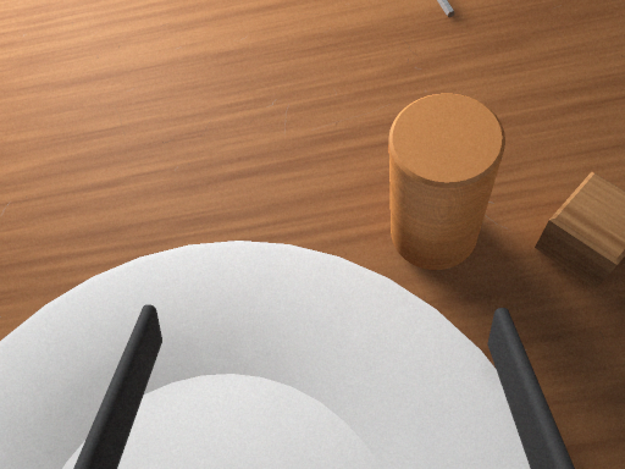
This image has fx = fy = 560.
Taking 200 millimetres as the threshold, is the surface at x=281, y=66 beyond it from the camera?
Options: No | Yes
Yes
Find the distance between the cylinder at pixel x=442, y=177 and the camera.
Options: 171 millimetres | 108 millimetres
171 millimetres
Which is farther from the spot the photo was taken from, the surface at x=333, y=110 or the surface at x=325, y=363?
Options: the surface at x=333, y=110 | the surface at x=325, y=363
the surface at x=333, y=110
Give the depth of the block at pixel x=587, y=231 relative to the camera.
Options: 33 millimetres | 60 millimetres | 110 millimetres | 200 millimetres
200 millimetres
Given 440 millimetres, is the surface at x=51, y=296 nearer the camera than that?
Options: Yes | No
Yes
